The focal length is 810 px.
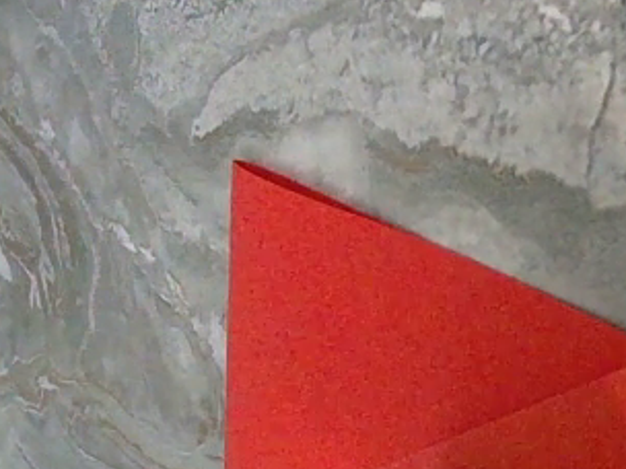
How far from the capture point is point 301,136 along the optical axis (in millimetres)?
103

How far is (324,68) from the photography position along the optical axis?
9.7 cm

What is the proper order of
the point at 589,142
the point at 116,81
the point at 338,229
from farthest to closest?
the point at 116,81, the point at 338,229, the point at 589,142

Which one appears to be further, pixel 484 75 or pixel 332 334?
pixel 332 334

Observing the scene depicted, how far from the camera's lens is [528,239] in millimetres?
78

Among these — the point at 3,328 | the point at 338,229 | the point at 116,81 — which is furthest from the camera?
the point at 3,328

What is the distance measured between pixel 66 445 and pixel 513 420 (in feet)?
0.469

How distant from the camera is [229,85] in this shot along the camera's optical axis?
11.4 cm

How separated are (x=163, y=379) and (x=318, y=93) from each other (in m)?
0.071

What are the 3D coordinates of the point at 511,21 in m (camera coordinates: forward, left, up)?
(0.074, -0.019, 0.020)

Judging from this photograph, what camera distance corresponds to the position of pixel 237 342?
12.1 centimetres

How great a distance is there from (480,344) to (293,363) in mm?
34

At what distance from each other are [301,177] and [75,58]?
67 millimetres

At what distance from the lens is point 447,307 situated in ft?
0.285

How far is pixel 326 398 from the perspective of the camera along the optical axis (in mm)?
106

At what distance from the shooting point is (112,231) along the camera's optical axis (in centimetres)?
15.4

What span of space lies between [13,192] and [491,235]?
13.9 centimetres

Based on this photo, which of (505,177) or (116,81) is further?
(116,81)

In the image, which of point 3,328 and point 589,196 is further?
point 3,328

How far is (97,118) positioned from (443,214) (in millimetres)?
83

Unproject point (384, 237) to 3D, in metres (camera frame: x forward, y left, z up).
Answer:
(0.093, -0.008, 0.000)

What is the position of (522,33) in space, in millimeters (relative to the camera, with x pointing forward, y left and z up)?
(74, -20, 19)

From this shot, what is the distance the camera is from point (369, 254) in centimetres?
9.6
